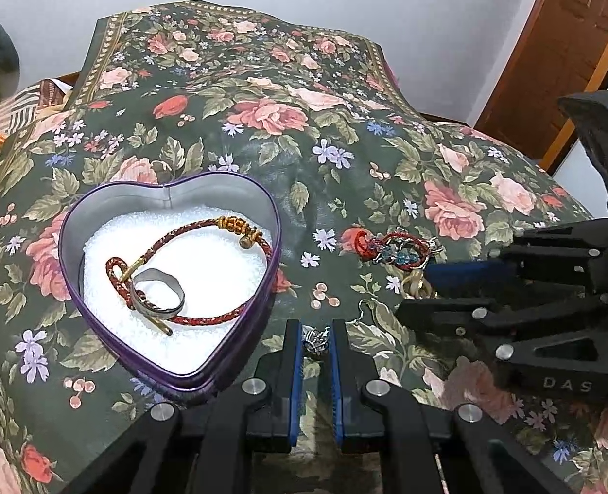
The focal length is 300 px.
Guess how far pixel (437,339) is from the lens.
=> Somewhere near 14.5 centimetres.
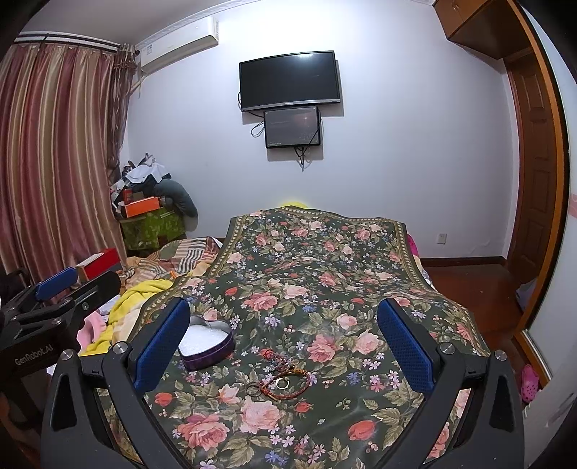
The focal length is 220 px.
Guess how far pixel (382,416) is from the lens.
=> Somewhere near 15.9 centimetres.
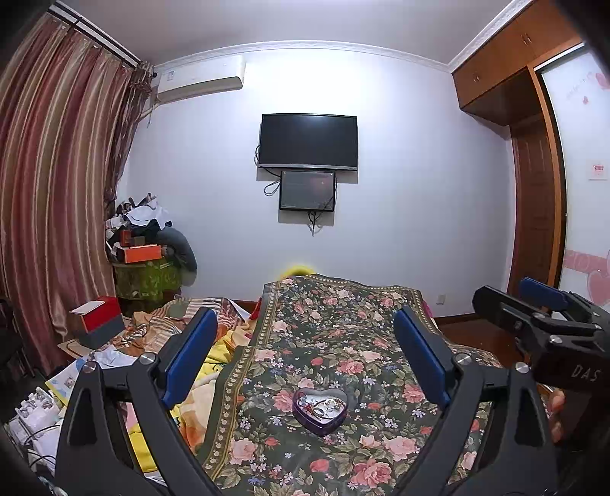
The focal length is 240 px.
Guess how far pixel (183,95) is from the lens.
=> Somewhere near 160.9 centimetres.
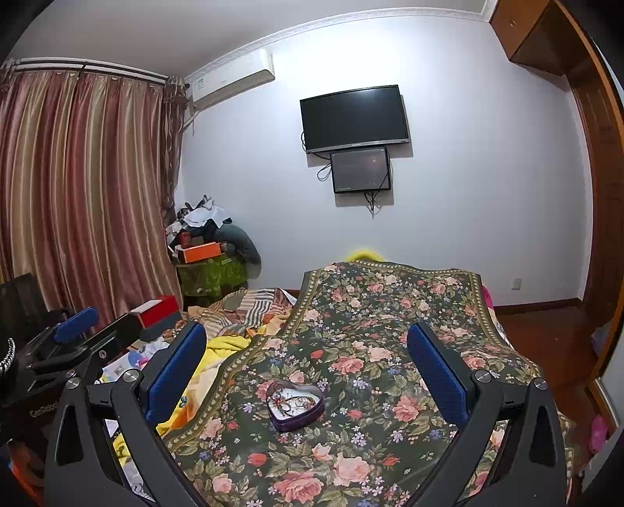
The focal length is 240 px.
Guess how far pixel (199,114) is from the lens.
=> Somewhere near 193.3 centimetres.
